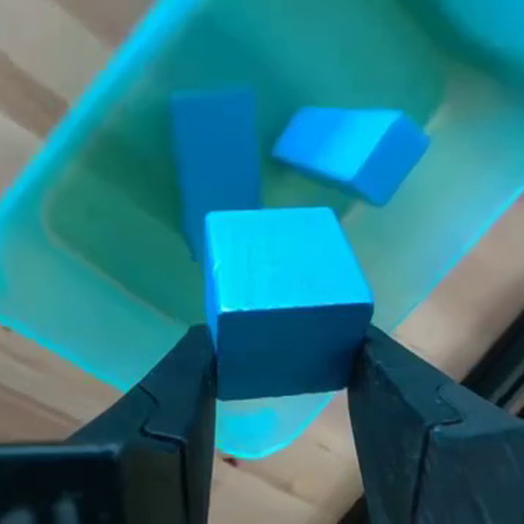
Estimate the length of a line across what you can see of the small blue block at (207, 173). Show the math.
True size ≈ 3.0 cm
Opposite edges: (177, 177), (260, 168)
Size in pixels = √((260 - 177)² + (177 - 168)²) = 83 px
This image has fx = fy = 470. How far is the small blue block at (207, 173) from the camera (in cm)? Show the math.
Distance from the camera = focal length · true size / size in pixels = 470 · 3.0 / 83 = 17.0 cm
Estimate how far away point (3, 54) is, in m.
0.17
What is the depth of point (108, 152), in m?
0.19
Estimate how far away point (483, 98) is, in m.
0.21
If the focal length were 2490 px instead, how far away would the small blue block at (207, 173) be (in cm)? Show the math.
Distance from the camera = focal length · true size / size in pixels = 2490 · 3.0 / 83 = 90.0 cm
